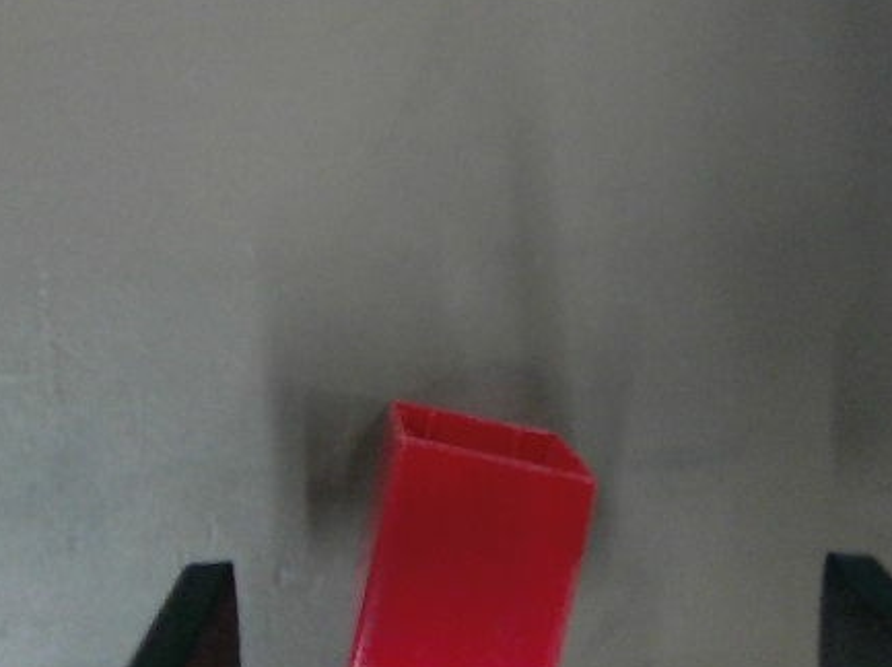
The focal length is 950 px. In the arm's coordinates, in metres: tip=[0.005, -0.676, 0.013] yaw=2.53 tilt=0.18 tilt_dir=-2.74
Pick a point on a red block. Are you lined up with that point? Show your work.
Red block: at (487, 501)
Going straight down, the gripper lands at: (525, 586)
Offset right in the picture ≈ -0.008 m
Offset up in the picture ≈ 0.019 m
Picture right, in the arm's axes = (cos(yaw), sin(yaw)) = (cos(2.53), sin(2.53)) = (-0.819, 0.574)
Picture up, in the arm's axes = (-sin(yaw), cos(yaw)) = (-0.574, -0.819)
Move = offset right × picture right + offset up × picture up = -0.008 × (-0.819, 0.574) + 0.019 × (-0.574, -0.819) = (-0.004, -0.020) m
Goal = tip + move = (0.005, -0.676) + (-0.004, -0.020) = (0.001, -0.696) m
Length of the move = √((-0.004)² + (-0.020)²) = 0.02040 m
Lined up (within 0.02 m)? 0.02040 ≥ 0.02, so no
